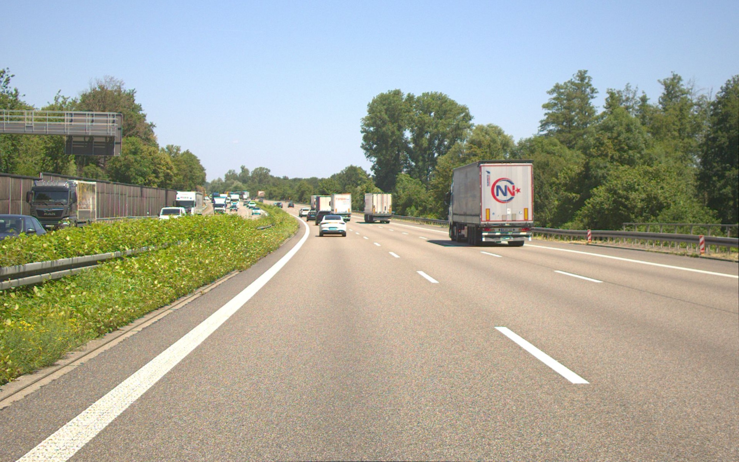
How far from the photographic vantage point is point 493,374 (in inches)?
491

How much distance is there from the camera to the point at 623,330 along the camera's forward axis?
1724 centimetres

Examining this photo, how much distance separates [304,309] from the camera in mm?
20800

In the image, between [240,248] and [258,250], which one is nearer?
[240,248]

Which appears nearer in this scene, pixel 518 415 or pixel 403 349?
pixel 518 415

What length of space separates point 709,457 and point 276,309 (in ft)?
42.7

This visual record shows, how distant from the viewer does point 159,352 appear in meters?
14.4

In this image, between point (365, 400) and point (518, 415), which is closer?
point (518, 415)

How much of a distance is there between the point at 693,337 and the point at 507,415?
700cm

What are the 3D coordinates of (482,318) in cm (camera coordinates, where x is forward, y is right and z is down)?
(1936, 169, 134)

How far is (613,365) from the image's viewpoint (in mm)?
13289

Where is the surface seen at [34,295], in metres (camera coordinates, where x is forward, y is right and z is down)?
(17.27, -4.36, 0.89)

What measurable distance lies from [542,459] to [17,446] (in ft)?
11.2

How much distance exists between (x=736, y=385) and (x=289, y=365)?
4354 millimetres

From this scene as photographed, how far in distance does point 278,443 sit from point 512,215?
2092 inches

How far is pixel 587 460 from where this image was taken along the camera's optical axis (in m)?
8.11

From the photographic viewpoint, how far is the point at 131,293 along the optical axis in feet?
65.6

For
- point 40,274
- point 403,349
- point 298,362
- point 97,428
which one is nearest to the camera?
point 97,428

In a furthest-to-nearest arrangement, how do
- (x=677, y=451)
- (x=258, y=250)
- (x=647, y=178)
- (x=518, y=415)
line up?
1. (x=647, y=178)
2. (x=258, y=250)
3. (x=518, y=415)
4. (x=677, y=451)

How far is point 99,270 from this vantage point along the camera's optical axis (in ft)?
70.1

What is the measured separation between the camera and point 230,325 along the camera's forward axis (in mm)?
17946

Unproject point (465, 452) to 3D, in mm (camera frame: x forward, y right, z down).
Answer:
(8438, 628, 1438)

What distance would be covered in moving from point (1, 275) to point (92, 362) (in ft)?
10.0
